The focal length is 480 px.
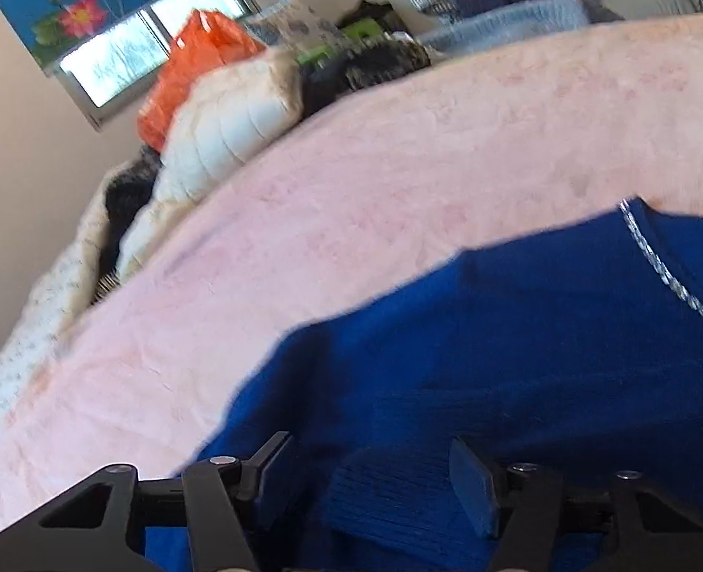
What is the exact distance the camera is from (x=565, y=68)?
1.407 ft

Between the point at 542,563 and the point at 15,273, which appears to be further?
the point at 15,273

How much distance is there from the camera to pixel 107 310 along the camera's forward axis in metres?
0.645

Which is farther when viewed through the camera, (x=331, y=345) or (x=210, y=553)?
(x=331, y=345)

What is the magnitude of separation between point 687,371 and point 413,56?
75.1 centimetres

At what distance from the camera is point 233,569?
0.057 m

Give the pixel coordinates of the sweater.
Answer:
(573, 382)

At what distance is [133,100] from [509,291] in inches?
92.92

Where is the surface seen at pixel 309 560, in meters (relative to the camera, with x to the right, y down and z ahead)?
(-0.016, 0.094, 0.144)

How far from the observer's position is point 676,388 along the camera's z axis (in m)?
0.131

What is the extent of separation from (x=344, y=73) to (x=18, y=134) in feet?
5.854

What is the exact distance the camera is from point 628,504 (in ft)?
0.226

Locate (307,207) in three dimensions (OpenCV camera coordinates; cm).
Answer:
(-4.4, -7.8, 47.2)

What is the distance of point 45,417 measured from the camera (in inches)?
18.65

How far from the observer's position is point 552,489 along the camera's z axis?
0.262 feet

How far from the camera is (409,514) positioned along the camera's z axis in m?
0.136

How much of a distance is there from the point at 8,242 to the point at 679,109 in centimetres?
230.7

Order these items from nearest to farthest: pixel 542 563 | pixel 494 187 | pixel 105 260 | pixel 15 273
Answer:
1. pixel 542 563
2. pixel 494 187
3. pixel 105 260
4. pixel 15 273
